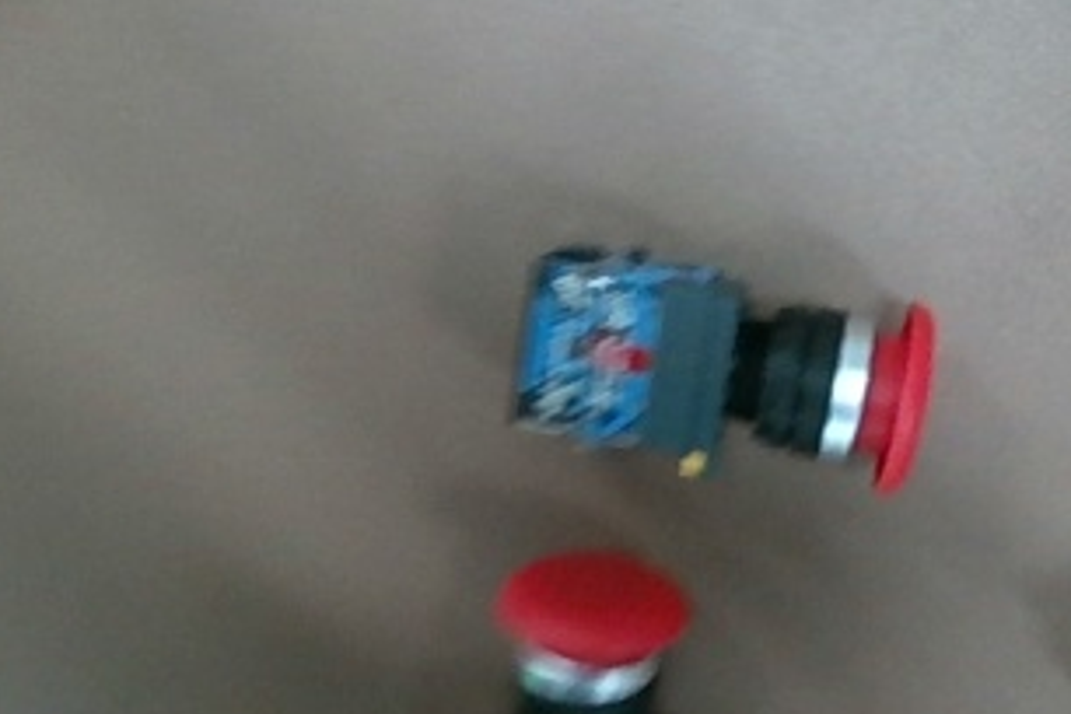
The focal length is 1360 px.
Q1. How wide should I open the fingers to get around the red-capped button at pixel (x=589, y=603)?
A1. 3.7 centimeters.

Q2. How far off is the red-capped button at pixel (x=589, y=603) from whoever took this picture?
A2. 27.5 centimeters.

